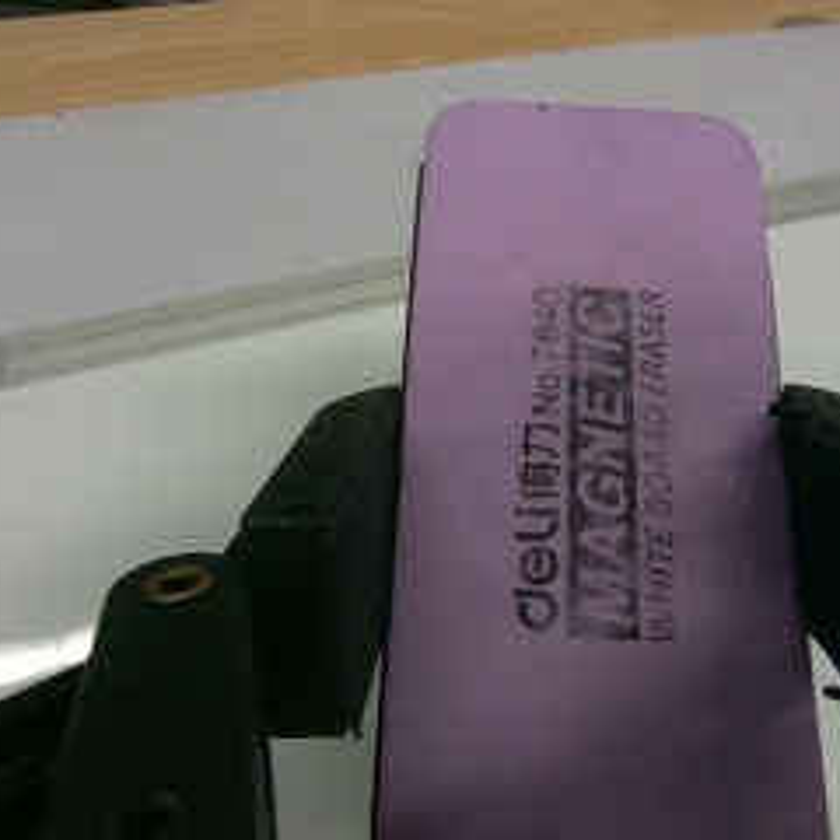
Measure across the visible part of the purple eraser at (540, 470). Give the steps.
Actual size ≈ 4.4 cm
Edge pixels: (404, 470), (782, 470)
Size in the image = 782 − 404 = 378 px
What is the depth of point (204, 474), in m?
0.201
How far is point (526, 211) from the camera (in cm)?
10.0
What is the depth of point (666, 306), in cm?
9.6
